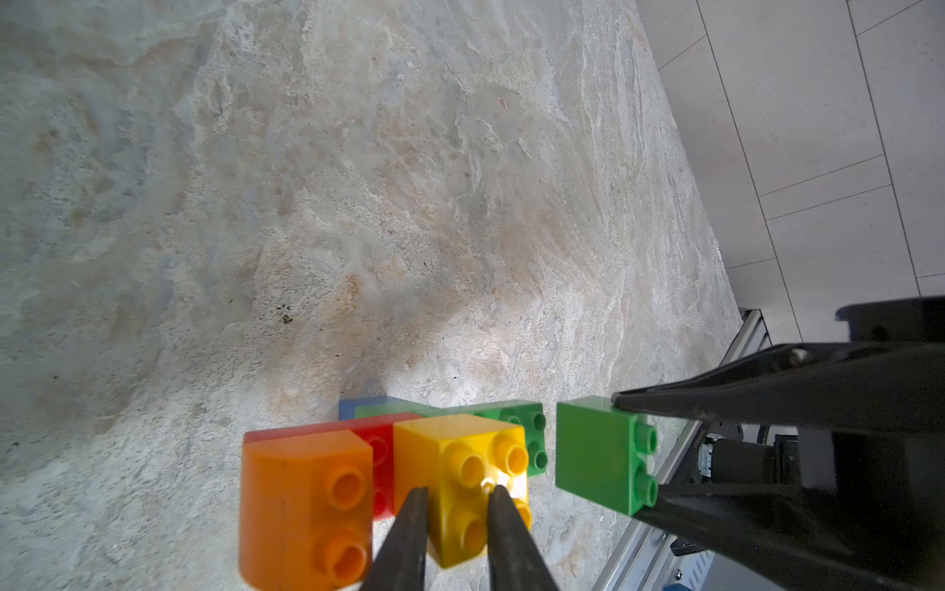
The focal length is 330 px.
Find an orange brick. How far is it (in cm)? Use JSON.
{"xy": [306, 487], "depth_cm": 7.5}
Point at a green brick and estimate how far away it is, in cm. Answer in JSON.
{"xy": [605, 438], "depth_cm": 12.3}
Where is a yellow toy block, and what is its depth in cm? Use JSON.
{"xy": [457, 454], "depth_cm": 8.6}
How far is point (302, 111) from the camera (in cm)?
21.0
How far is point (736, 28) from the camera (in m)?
0.445
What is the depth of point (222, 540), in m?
0.165
